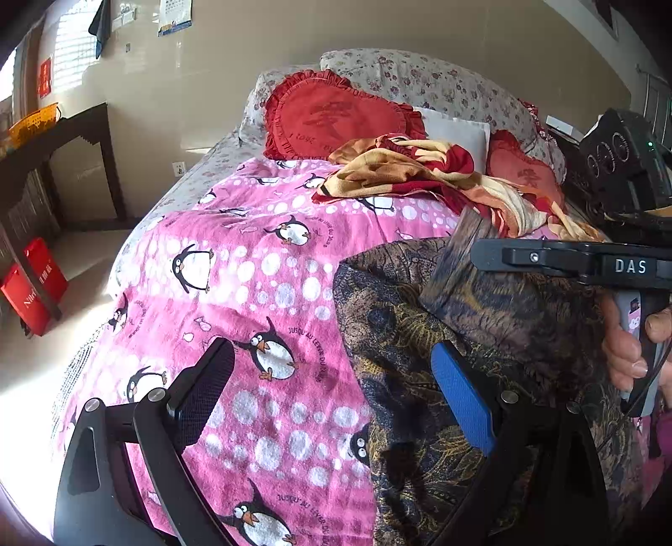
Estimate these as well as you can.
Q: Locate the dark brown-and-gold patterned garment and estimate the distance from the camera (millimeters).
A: (415, 396), 174 mm
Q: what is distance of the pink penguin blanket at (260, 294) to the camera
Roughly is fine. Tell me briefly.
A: The pink penguin blanket at (260, 294) sits about 222 mm away.
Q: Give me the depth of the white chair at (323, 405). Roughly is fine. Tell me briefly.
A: The camera can't see the white chair from here.
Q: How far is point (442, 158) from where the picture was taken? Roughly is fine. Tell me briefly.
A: It's 333 mm away.
